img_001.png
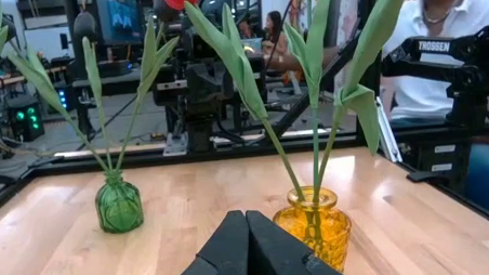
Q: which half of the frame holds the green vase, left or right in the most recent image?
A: left
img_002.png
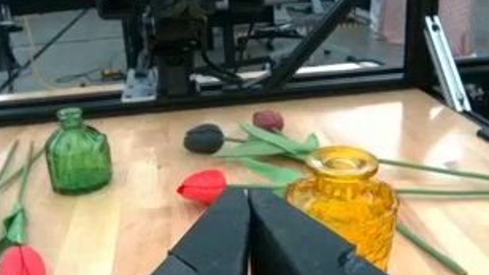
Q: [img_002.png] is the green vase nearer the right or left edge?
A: left
